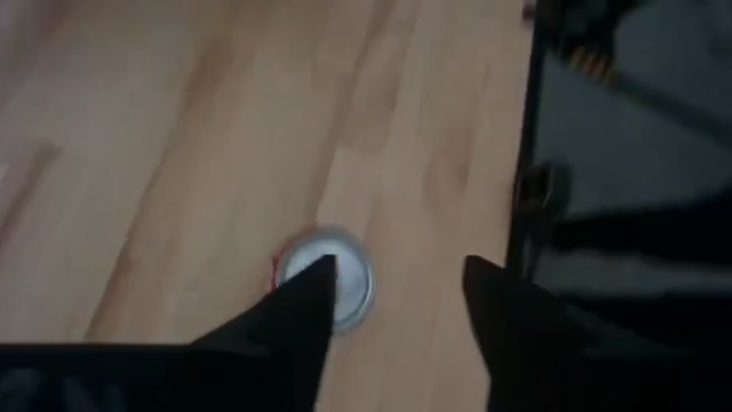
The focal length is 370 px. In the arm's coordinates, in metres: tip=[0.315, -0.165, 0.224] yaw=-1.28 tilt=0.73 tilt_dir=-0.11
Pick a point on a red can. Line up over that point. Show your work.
Red can: at (351, 279)
Where the gripper would land: (294, 310)
Offset right in the image ≈ 0.013 m
Offset up in the image ≈ 0.011 m
Image right, in the arm's axes = (cos(yaw), sin(yaw)) = (cos(-1.28), sin(-1.28)) = (0.287, -0.958)
Image up, in the arm's axes = (-sin(yaw), cos(yaw)) = (0.958, 0.287)
Move = offset right × image right + offset up × image up = 0.013 × (0.287, -0.958) + 0.011 × (0.958, 0.287) = (0.014, -0.009) m
Target = tip + move = (0.315, -0.165) + (0.014, -0.009) = (0.329, -0.174) m
Distance to move = √(0.014² + (-0.009)²) = 0.017 m
Lined up before moving (within 0.02 m)? 0.017 < 0.02, so yes
